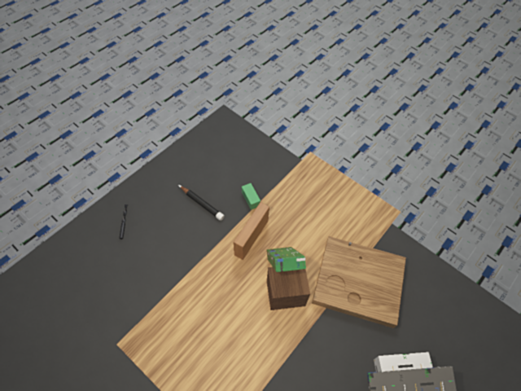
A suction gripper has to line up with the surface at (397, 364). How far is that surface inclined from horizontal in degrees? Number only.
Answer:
0
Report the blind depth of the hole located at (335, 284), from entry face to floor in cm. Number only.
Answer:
0.4
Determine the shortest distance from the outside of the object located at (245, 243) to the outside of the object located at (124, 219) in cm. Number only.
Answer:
24.9
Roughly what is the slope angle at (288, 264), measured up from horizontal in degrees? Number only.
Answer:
31
